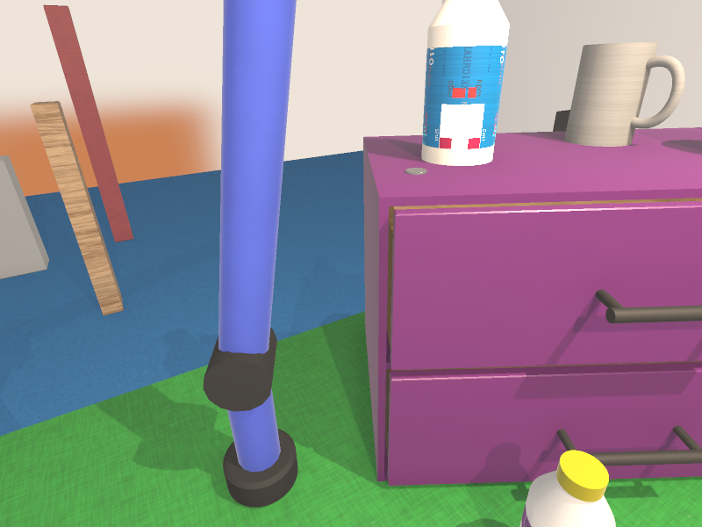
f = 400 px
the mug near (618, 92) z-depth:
0.414 m.
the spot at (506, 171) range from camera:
0.349 m.
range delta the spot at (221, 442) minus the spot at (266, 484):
0.084 m.
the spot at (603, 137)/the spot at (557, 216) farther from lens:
The spot at (603, 137).
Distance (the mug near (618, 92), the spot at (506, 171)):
0.182 m.
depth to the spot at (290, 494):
0.414 m.
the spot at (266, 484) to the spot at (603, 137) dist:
0.499 m.
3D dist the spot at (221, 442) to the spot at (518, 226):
0.405 m.
